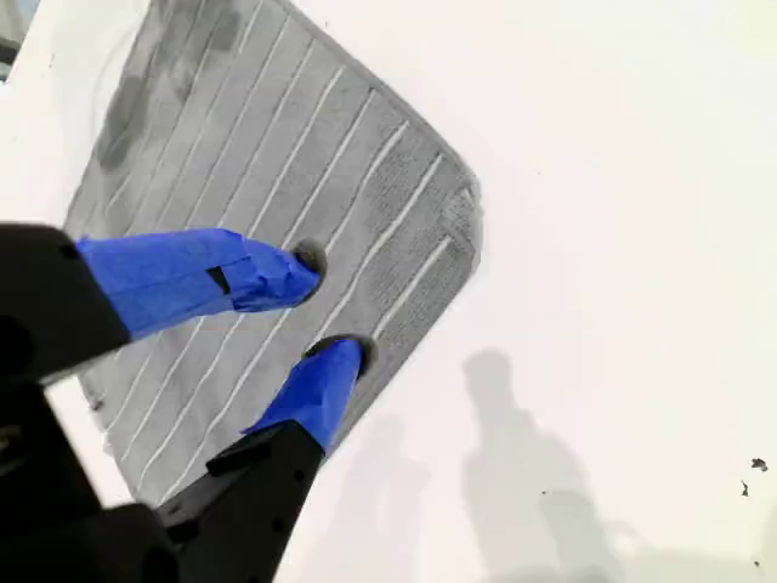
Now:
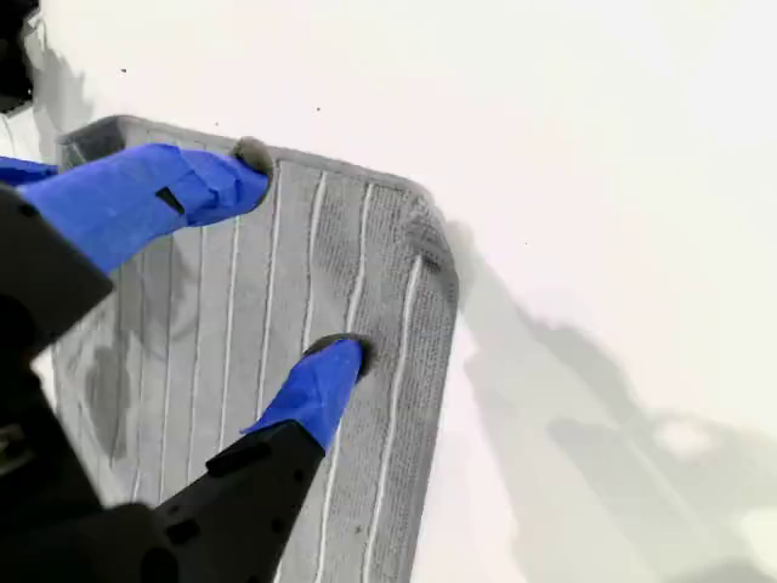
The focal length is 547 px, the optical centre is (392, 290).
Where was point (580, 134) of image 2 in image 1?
[618, 105]
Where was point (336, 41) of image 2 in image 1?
out of view
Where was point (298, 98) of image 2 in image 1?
out of view
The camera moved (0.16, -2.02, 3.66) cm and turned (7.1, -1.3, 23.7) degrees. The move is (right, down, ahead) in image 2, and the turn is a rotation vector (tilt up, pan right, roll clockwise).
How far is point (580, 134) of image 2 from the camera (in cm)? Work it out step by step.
Match in image 1: (618, 105)
Lens distortion: small
Without the rotation = (618, 105) rotated by (-7.1, 1.3, -23.7) degrees = (545, 101)
Parallax in x = 545 − 580 = -35 px
Pixels from centre = 545 − 392 = 153 px
Depth = (focal length × move right − pixels from centre × move ahead) ÷ parallax = (547 × 0.16 − 153 × 3.66) ÷ (-35) = (87.52 − 559.98) ÷ (-35) = -472.46 ÷ (-35) = 13.5 cm
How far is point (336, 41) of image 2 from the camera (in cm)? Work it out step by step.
Match in image 1: out of view, so can't triangulate
Estimated depth ≈ 17.8 cm
